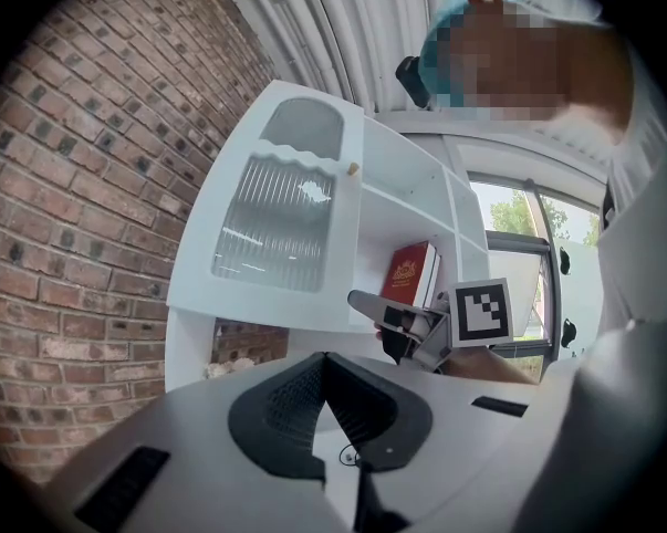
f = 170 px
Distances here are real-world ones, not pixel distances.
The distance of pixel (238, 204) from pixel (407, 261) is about 20.8 inches.
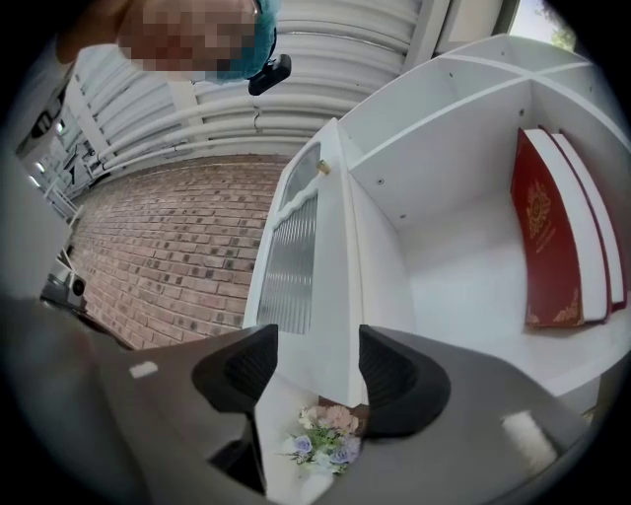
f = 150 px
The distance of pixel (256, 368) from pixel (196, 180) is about 53.3 inches.
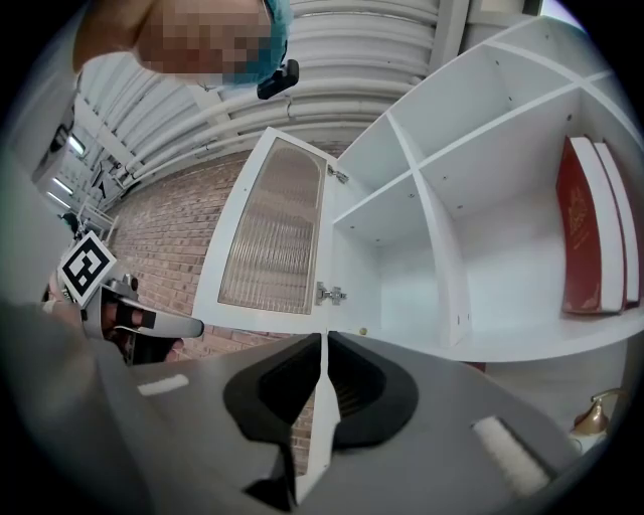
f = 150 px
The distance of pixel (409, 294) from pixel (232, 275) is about 19.5 inches.
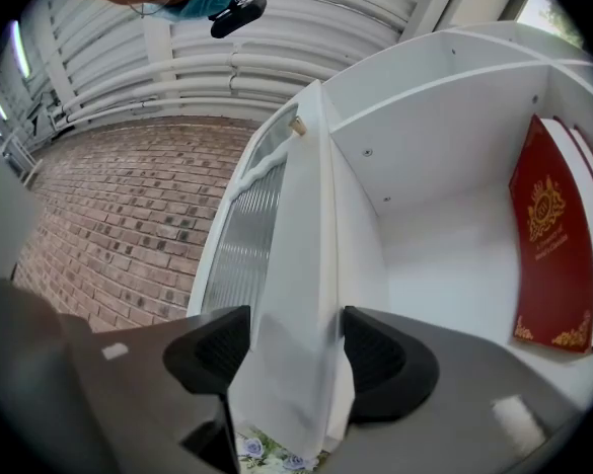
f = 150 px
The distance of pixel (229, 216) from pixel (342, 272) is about 10.2 inches.
